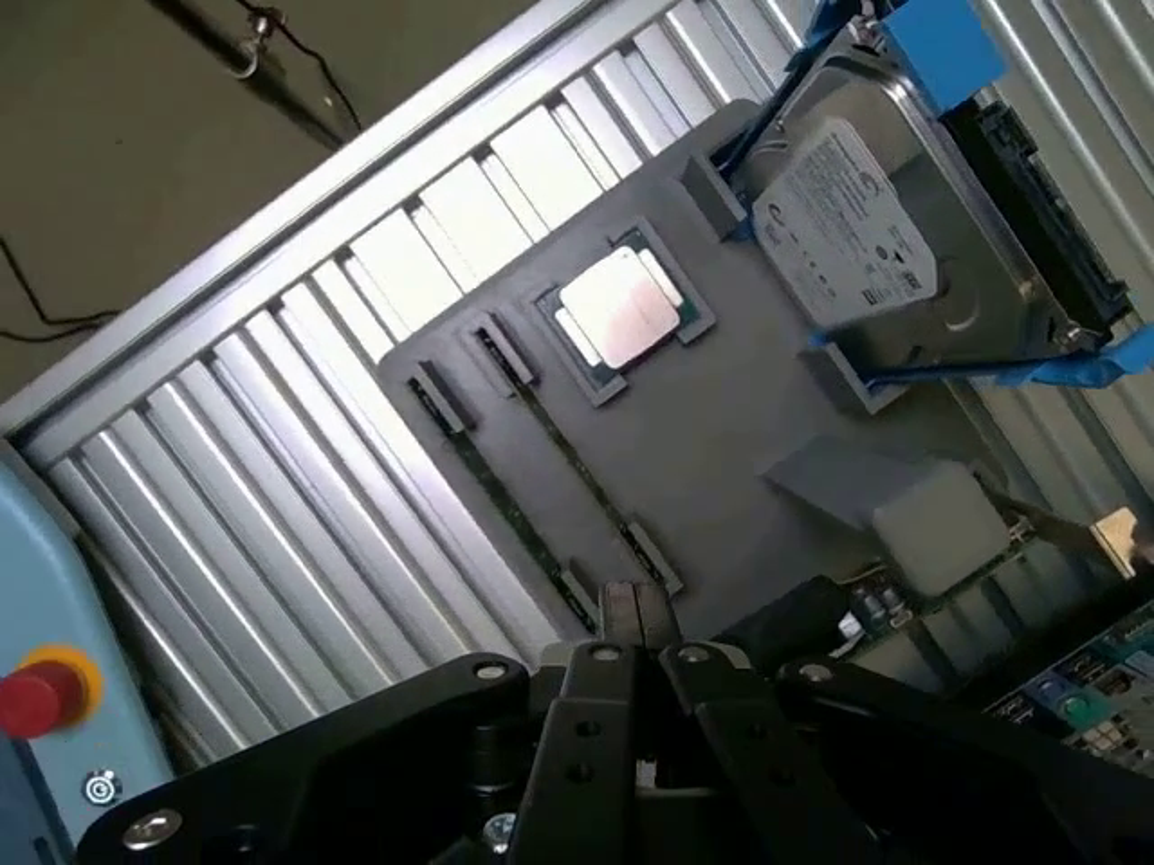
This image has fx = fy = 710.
Q1. Along the image's horizontal, which way should someone push the silver processor chip @ column 619, row 307 to move it toward the hard drive, left or right?
(A) right (B) left
A1. A

Q2. With the camera held level facing south, which way from centre lies the hard drive, east or west?
(A) west (B) east
A2. A

